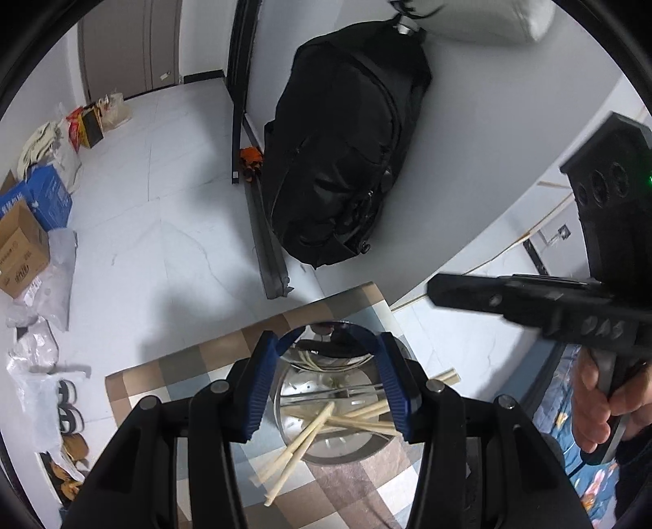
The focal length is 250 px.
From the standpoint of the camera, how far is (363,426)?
0.627ft

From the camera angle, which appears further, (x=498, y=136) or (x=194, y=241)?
(x=194, y=241)

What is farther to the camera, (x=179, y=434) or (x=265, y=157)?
(x=265, y=157)

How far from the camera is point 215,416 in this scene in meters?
0.060

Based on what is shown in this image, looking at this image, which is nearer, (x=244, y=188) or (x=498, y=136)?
(x=498, y=136)

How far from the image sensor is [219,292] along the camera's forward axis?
2.434 ft

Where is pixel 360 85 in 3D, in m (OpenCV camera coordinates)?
(0.039, -0.216, 0.219)

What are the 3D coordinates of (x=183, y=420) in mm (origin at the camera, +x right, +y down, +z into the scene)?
(-45, 46, 61)

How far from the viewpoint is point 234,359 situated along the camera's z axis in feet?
0.953

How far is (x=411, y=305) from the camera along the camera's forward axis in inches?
35.38

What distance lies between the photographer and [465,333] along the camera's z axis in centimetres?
90.8

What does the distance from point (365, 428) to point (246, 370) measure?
0.517 ft

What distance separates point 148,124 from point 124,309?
46.69 inches

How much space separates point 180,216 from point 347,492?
0.967m

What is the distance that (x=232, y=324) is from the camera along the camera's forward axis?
0.710m

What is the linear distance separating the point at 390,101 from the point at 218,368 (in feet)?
1.240

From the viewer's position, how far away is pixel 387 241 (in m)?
0.476
